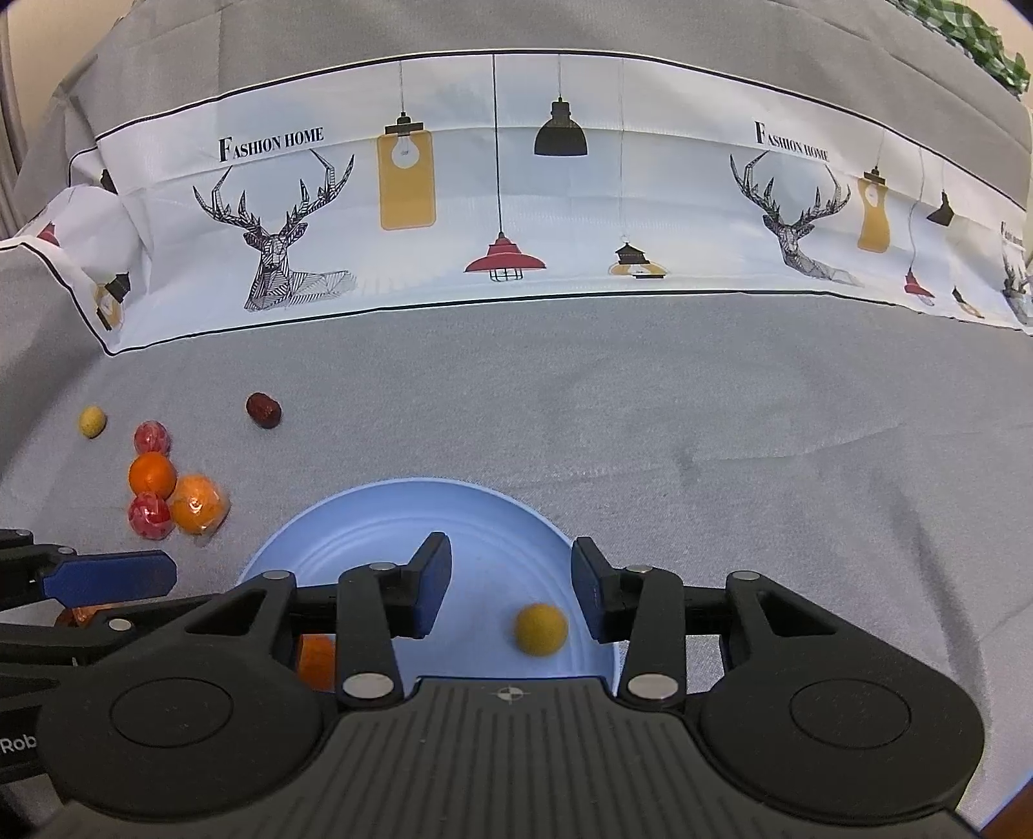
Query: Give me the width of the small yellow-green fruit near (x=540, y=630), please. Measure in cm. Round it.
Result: about 3 cm
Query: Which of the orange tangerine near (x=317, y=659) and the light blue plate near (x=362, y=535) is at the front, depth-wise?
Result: the orange tangerine
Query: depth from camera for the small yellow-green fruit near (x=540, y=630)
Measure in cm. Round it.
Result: about 21 cm
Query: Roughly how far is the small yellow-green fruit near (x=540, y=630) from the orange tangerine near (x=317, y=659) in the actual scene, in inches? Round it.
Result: about 4 in
